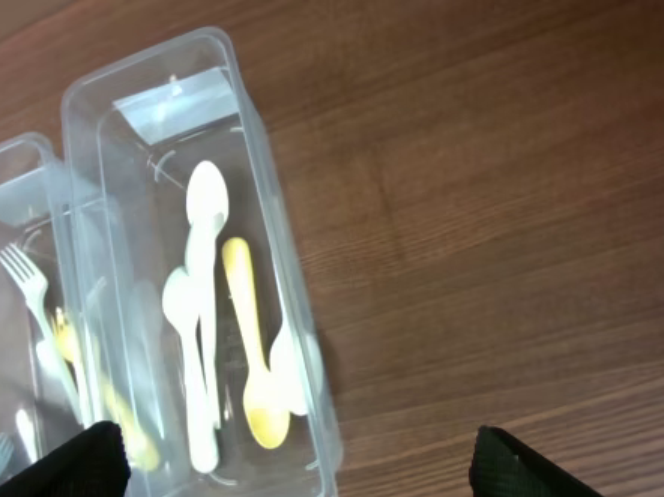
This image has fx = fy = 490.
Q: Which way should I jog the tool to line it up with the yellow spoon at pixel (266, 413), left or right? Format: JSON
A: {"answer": "left"}
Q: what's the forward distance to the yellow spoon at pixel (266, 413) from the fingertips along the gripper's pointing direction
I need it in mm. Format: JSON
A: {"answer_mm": 200}
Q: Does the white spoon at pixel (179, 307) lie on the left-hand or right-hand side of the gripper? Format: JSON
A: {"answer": "left"}
